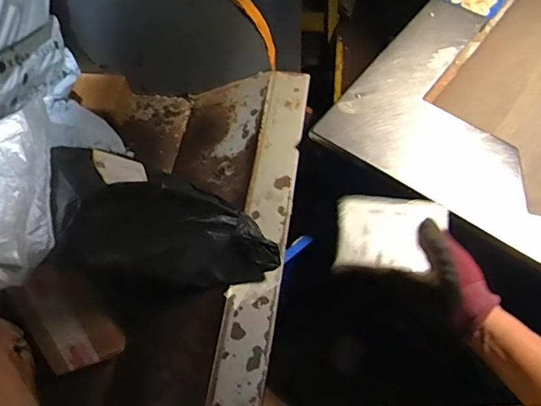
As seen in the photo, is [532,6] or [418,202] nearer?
[418,202]

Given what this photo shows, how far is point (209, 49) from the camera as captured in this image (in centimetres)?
86.6

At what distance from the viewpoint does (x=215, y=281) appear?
653 millimetres

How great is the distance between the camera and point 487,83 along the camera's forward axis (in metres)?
0.881

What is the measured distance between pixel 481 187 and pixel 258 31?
17.02 inches

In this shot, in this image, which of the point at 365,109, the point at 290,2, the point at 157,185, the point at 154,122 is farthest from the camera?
the point at 290,2

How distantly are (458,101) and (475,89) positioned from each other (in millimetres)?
36

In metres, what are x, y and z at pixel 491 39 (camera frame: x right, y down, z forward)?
(0.413, -0.305, 0.892)

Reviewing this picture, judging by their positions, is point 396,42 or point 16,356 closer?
point 16,356

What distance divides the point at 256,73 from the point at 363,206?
1.339ft

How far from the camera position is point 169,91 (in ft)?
3.184

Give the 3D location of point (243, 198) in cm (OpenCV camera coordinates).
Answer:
(-4.1, -0.7, 72.5)

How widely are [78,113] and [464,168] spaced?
0.606 metres

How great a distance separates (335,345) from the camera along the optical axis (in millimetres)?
1451

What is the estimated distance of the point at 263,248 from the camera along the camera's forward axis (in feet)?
2.064

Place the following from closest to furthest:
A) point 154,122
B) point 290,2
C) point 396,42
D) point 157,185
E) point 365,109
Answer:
point 157,185
point 365,109
point 396,42
point 154,122
point 290,2

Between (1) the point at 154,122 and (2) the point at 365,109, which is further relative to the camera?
(1) the point at 154,122

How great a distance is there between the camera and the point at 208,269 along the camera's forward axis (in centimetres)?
64.4

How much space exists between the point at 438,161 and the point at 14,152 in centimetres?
58.3

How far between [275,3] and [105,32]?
0.969 meters

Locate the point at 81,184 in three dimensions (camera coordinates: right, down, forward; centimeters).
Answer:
(-20.8, -2.1, 52.8)

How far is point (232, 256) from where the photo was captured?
634 millimetres

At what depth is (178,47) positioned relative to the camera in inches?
34.38
